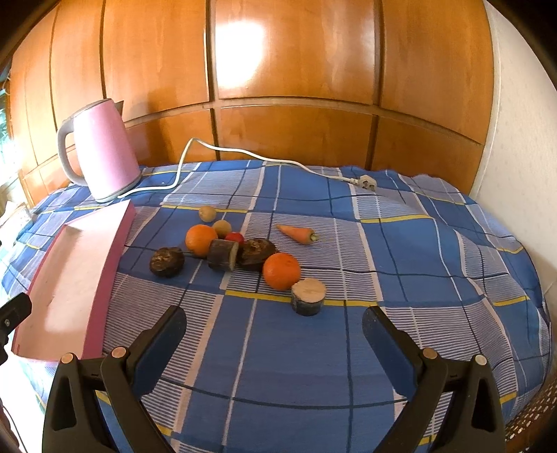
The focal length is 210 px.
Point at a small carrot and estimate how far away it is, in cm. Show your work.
Position in the image: (302, 235)
Edges: (283, 233), (318, 237)
Span in the image = sqrt((318 - 283)**2 + (237 - 233)**2) = 35 px
Physical span ~ 4.7 cm
Depth = focal length * physical span / span in the image = 210 * 4.7 / 35 = 28.2 cm
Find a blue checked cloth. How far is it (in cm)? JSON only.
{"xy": [258, 376], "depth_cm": 14.7}
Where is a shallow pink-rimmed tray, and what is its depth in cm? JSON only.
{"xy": [95, 239], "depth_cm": 27.4}
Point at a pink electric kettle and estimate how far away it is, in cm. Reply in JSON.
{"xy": [107, 159], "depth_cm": 34.0}
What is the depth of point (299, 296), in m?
0.186
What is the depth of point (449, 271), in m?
0.227
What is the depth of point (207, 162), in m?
0.485
